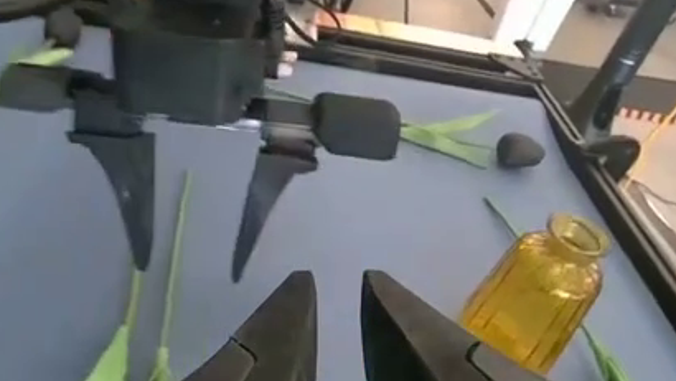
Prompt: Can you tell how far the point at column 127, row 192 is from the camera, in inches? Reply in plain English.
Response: Close to 10.1 inches.

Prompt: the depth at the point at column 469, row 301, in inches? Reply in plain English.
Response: Roughly 15.0 inches from the viewpoint.

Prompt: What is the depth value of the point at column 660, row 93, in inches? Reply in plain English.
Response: About 132.8 inches.

